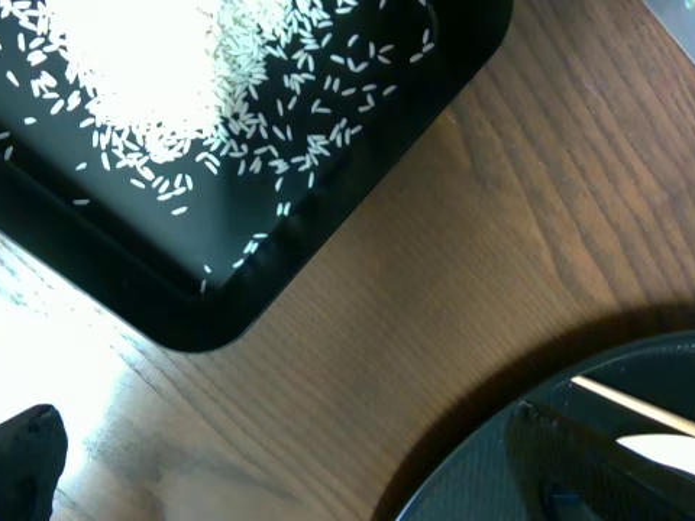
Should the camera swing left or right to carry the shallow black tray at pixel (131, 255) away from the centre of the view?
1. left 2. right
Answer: 2
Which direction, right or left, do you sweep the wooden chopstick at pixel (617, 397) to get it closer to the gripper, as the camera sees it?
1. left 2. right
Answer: 1
